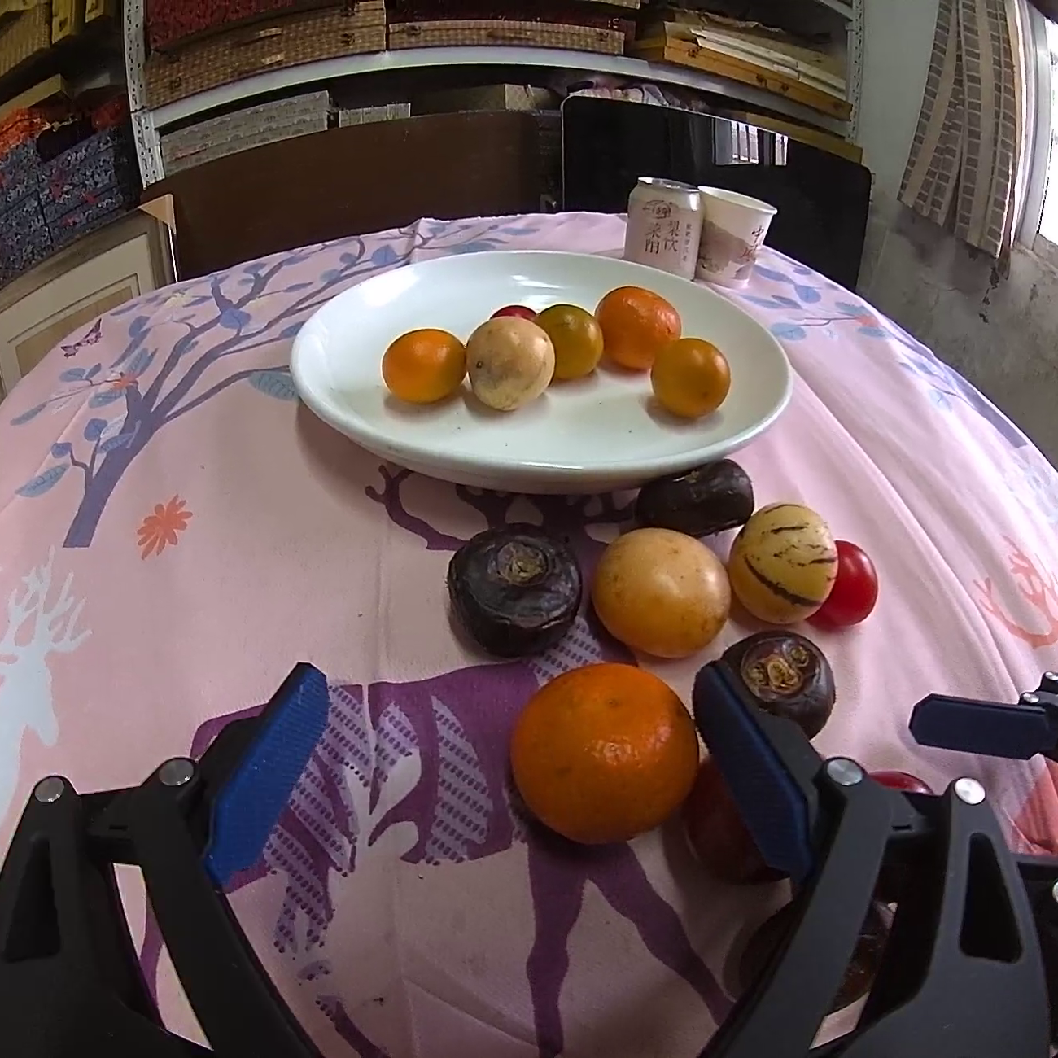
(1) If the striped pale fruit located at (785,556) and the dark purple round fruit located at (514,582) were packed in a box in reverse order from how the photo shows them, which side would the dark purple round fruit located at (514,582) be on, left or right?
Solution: right
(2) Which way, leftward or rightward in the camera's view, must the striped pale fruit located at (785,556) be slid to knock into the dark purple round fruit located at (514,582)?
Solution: leftward
